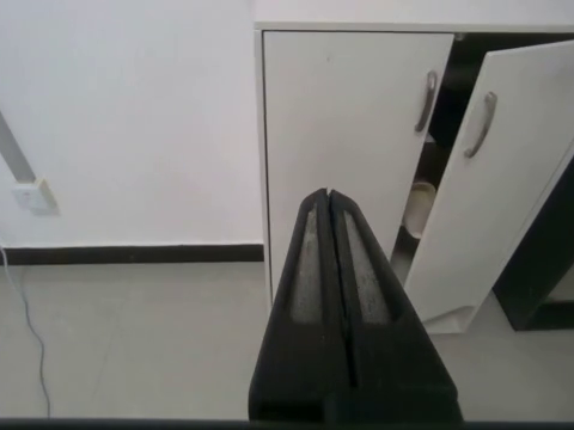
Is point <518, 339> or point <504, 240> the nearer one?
Point <504, 240>
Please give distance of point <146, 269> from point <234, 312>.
34 cm
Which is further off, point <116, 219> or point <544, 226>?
Point <116, 219>
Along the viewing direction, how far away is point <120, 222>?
122 cm
